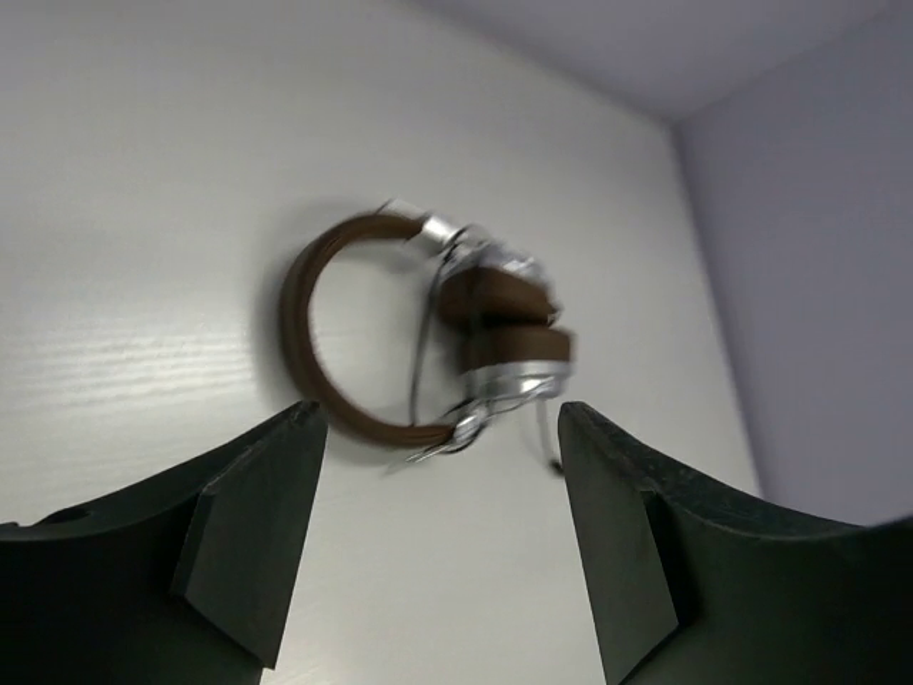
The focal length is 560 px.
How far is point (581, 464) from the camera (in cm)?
12.6
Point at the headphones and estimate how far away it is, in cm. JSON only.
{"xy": [490, 291], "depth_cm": 35.1}
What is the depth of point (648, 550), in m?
0.080
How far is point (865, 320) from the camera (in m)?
0.622
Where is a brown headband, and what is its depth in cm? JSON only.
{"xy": [373, 227], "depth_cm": 33.5}
